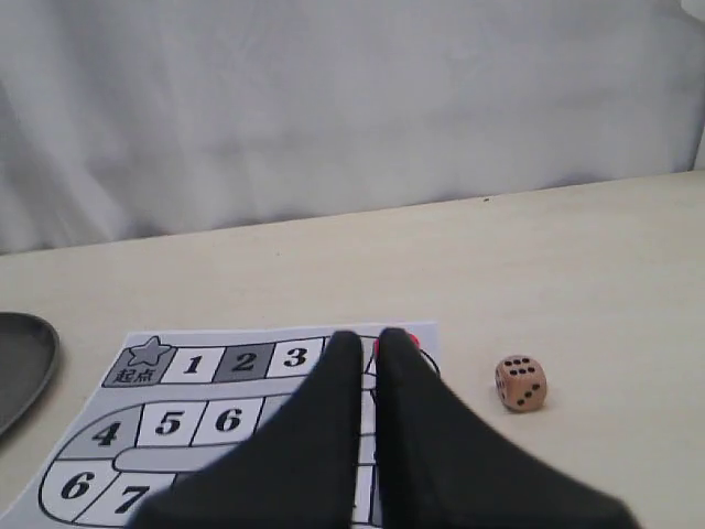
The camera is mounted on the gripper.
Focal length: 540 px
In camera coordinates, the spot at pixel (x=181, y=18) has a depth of sixty-one centimetres.
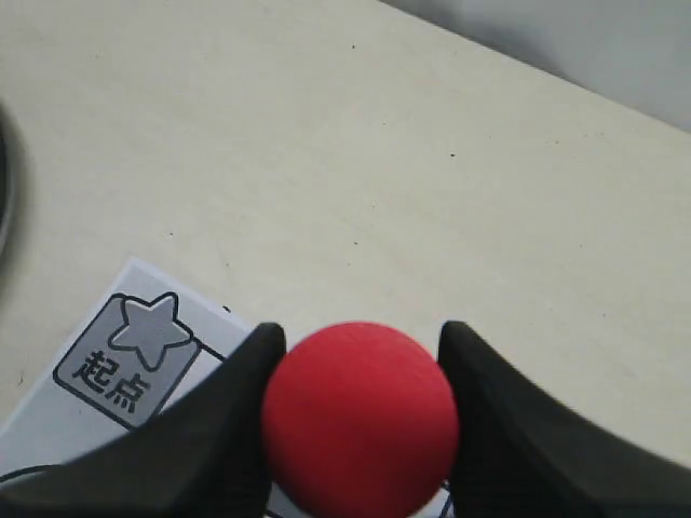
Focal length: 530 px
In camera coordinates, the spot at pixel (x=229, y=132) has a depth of thirty-two centimetres.
